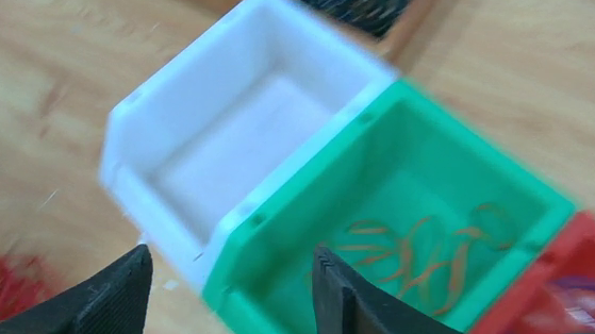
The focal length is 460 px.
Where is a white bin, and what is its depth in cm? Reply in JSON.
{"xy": [231, 116], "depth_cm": 37.5}
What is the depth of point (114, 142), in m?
0.31
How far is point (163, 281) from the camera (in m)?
0.34
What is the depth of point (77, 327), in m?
0.08
